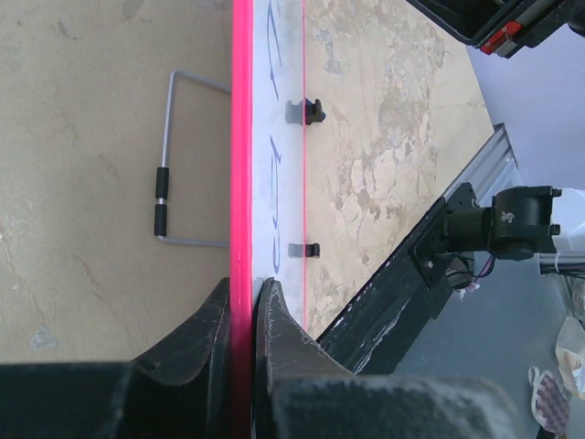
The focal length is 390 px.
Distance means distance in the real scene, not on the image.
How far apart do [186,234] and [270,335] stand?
0.858ft

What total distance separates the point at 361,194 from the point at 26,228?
1.195ft

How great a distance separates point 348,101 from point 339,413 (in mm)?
498

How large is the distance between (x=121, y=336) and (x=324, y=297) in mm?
224

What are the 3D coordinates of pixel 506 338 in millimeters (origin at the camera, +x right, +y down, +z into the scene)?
(379, 211, 710)

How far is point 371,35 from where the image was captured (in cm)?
54.0

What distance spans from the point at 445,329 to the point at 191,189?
1.444 ft

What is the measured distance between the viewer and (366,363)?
47.4 cm

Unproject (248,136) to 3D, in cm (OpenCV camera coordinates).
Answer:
(-1.3, -2.4, 11.1)

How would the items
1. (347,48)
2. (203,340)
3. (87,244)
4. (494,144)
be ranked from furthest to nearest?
(494,144) > (347,48) > (87,244) > (203,340)

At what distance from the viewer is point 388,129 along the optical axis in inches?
21.59

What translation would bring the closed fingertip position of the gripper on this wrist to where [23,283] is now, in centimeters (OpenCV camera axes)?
(-17.2, 1.9, 11.4)

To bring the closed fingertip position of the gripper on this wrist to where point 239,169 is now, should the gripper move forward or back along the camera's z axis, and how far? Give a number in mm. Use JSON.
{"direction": "back", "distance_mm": 36}

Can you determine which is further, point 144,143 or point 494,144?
point 494,144

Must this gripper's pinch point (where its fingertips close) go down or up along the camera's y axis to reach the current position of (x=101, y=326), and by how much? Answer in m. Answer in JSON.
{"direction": "down", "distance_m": 0.057}

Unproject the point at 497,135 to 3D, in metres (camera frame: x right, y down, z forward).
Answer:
(0.387, -0.158, 0.761)

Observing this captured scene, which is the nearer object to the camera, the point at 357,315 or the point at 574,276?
the point at 357,315

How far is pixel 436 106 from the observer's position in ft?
2.079

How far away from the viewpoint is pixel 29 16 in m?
0.278

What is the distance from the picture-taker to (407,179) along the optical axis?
568mm

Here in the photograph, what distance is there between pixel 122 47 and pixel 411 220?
0.422 meters

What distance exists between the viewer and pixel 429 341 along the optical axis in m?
0.560

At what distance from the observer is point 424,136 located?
0.607 meters

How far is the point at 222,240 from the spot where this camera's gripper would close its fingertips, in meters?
0.225

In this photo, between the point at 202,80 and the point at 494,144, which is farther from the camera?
the point at 494,144

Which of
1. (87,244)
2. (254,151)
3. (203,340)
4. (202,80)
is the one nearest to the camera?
(203,340)

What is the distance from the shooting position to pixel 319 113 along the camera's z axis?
44.6 cm
